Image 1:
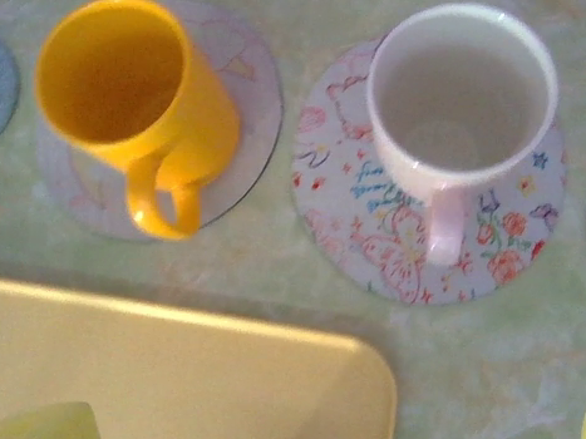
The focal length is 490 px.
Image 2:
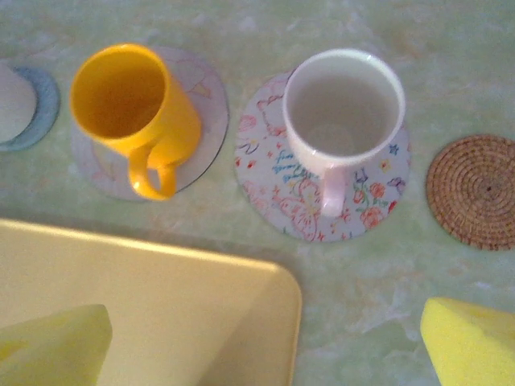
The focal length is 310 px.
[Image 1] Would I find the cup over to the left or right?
Right.
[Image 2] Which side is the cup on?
Right.
